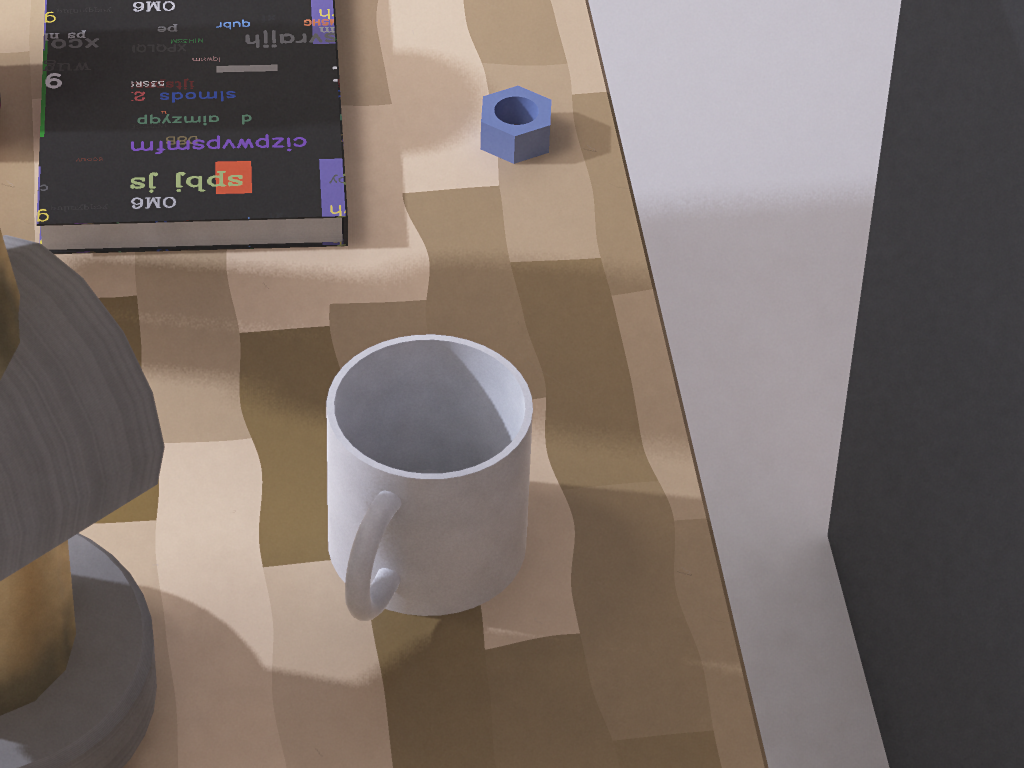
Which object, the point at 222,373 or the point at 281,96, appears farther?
the point at 281,96

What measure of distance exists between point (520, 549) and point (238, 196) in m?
0.244

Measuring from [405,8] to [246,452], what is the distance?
0.313 meters

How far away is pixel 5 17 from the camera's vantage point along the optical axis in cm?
163.7

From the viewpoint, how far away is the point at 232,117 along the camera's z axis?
1560 mm

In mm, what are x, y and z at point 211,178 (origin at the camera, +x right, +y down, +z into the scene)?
(-136, -93, 1528)

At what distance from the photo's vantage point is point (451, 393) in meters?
1.388

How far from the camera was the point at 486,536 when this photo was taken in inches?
52.96

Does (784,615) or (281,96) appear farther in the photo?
(784,615)

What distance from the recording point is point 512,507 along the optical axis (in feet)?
4.424

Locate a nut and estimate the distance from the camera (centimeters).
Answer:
(515, 124), 159.0 centimeters

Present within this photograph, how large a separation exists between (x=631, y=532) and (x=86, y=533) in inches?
8.86

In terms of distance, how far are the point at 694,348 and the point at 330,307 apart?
3.913ft

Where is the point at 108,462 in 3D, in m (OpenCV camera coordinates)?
(-0.145, 0.028, 1.215)

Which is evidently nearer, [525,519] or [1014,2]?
[525,519]

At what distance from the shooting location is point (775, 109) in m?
2.883

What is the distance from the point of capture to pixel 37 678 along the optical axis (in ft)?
4.190

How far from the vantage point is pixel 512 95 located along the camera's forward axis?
157.9 cm
